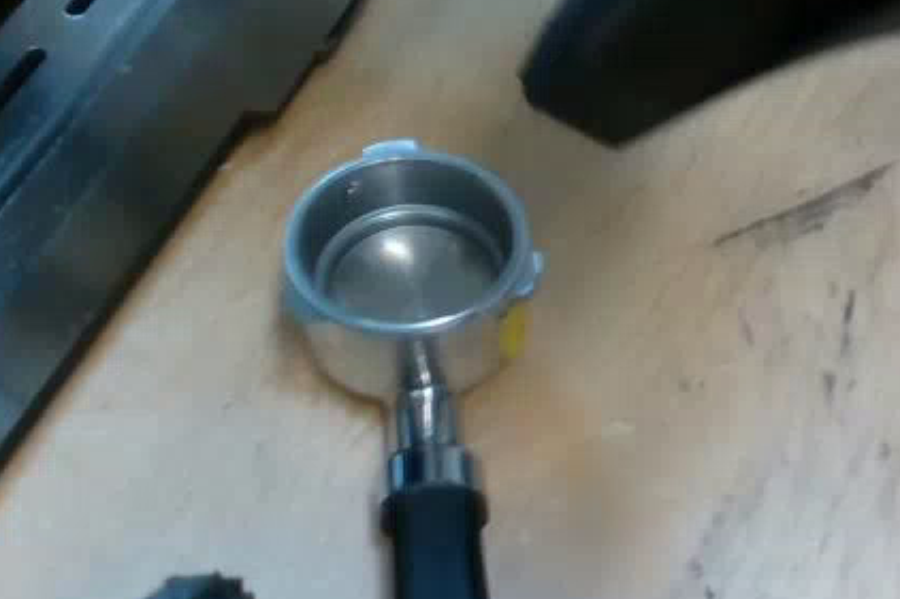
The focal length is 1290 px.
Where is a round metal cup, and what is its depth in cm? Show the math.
Position in the image: (410, 256)
Edge pixels: (365, 393), (445, 154)
Span in the image = √((445 - 365)² + (393 - 154)²) = 252 px
True span ≈ 6.5 cm
Distance = focal length · true span / span in the image = 1290 · 6.5 / 252 = 33.3 cm
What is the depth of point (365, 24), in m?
0.407
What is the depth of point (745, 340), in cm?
36.5
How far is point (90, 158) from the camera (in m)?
0.302
